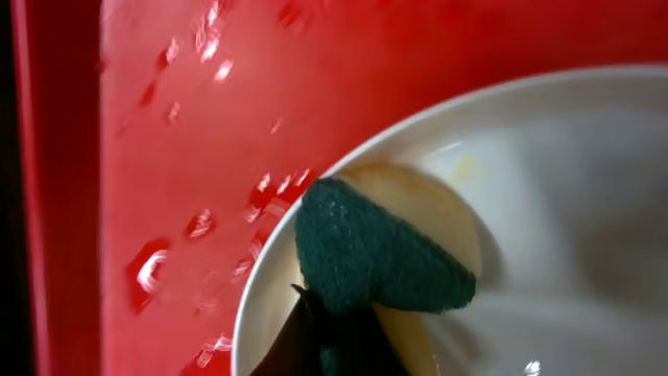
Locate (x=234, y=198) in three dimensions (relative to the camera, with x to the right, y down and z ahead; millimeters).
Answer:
(-34, 3, 115)

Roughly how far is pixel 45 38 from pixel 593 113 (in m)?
0.15

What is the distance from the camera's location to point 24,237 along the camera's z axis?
0.441ft

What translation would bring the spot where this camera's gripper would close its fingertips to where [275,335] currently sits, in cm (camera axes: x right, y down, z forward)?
(-2.0, 1.9, 2.6)

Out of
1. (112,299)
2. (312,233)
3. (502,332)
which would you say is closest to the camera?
(312,233)

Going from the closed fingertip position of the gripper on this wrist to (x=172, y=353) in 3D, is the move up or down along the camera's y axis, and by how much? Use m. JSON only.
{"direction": "down", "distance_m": 0.033}

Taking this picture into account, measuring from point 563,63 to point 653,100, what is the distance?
0.073 ft

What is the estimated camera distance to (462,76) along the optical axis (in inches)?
3.72

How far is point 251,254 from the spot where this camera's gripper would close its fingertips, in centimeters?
3.9

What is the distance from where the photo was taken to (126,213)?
0.12m

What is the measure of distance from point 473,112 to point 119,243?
0.13 m

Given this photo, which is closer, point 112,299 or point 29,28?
point 29,28

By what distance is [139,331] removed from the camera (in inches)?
5.37

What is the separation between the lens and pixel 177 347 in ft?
0.44

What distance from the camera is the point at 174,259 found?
0.12m

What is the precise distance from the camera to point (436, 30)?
0.09 meters

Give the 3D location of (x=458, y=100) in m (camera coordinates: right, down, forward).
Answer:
(0.033, -0.024, 0.091)

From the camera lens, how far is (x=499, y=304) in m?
0.10

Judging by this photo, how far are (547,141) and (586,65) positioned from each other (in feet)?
0.08

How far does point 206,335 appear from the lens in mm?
132

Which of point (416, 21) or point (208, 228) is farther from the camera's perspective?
point (208, 228)

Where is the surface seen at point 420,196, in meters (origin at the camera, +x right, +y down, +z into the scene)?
(0.024, 0.002, 0.095)

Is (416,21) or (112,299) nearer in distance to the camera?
(416,21)

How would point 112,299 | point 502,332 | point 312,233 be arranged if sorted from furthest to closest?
point 112,299, point 502,332, point 312,233

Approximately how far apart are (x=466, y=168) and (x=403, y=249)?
2.9cm

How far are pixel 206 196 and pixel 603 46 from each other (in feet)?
0.41

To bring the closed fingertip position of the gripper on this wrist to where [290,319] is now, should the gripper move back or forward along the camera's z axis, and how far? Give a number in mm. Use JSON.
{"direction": "back", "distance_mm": 17}
